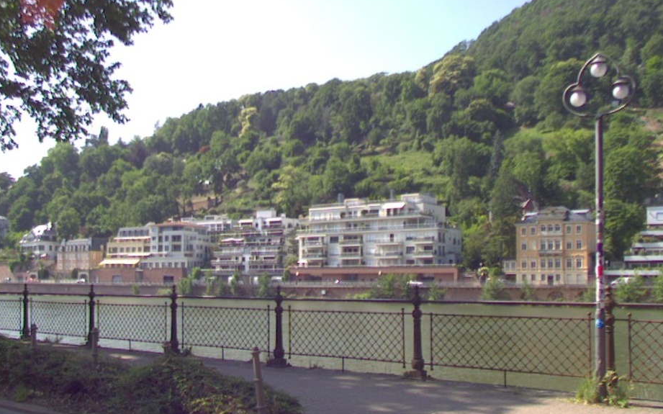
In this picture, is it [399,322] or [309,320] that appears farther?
[309,320]

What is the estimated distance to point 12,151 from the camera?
76.6 ft

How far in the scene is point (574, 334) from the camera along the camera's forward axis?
930 cm

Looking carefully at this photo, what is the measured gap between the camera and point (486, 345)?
980cm

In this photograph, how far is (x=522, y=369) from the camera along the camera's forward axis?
9591mm

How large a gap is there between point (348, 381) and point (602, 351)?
3.31 m

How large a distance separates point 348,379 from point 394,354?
0.76m

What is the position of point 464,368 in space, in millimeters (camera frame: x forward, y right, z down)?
(10020, 1778, 2145)

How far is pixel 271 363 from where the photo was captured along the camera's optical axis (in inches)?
458

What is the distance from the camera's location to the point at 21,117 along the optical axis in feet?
75.9

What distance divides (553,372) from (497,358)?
2.41 feet

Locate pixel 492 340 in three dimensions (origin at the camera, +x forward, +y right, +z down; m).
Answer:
(9.84, 2.11, 1.74)

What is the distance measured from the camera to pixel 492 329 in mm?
9820

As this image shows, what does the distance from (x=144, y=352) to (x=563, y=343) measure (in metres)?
8.10

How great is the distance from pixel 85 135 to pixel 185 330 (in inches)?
476

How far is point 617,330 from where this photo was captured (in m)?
8.97

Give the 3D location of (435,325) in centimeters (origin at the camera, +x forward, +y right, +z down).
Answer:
(1028, 143, 162)

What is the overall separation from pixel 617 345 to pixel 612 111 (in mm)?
2646

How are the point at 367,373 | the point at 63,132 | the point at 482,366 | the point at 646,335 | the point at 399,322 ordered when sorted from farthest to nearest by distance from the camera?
1. the point at 63,132
2. the point at 367,373
3. the point at 399,322
4. the point at 482,366
5. the point at 646,335

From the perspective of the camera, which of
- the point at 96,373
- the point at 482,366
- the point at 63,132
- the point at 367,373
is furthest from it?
the point at 63,132

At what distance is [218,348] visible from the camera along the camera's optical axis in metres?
12.5

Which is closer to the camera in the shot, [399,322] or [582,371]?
[582,371]

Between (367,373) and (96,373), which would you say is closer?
(96,373)
